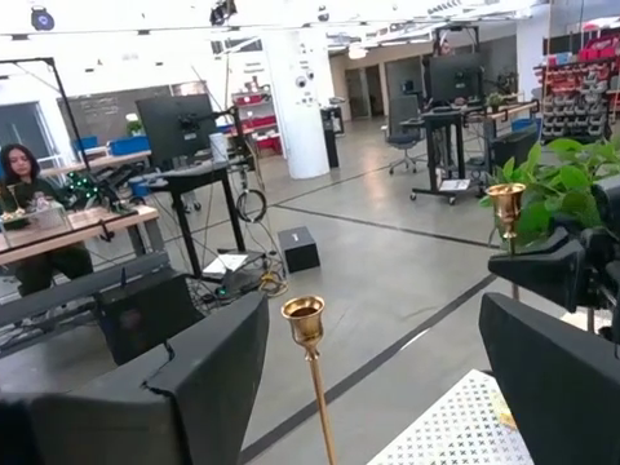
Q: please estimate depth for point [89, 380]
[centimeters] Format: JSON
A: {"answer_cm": 250.6}
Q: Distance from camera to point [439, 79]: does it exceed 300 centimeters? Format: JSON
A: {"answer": true}
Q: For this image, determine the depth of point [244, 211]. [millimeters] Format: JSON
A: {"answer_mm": 3529}
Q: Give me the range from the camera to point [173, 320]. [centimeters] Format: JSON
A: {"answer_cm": 256.7}
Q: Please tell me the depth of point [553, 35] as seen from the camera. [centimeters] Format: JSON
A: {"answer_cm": 498.1}
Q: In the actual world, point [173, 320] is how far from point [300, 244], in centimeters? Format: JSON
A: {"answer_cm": 126.2}
